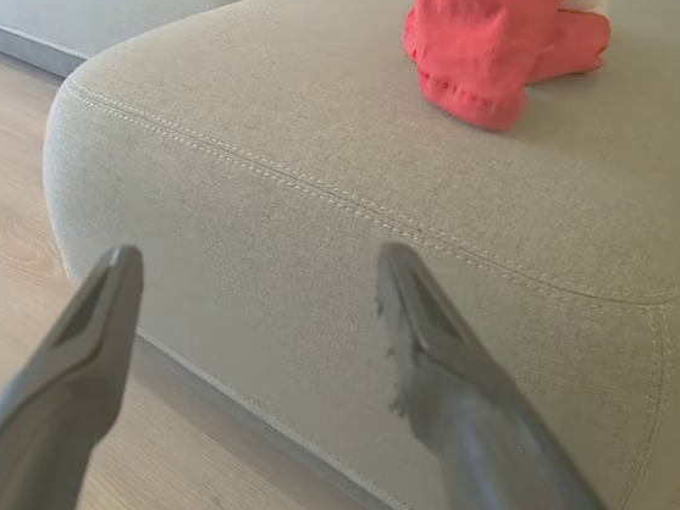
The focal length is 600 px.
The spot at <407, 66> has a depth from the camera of 18 in.
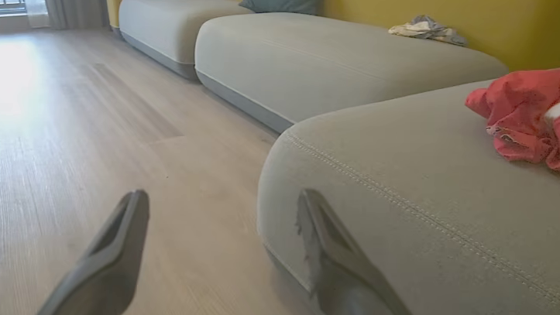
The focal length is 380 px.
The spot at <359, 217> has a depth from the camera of 20 in.
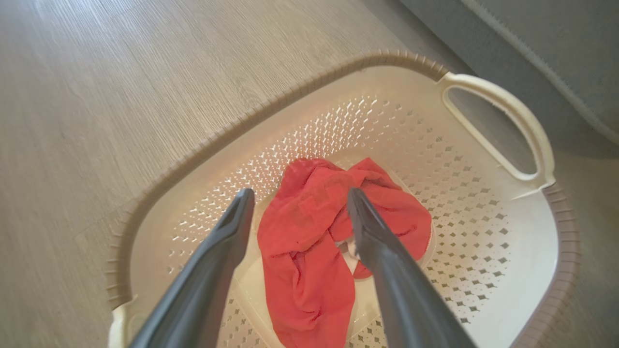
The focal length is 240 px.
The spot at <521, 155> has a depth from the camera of 14 in.
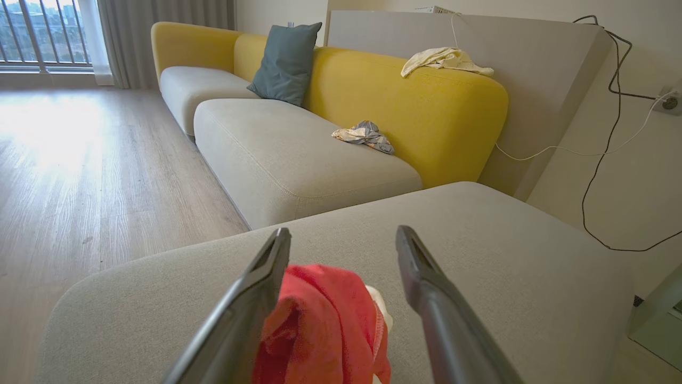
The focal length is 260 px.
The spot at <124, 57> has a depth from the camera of 102 in.
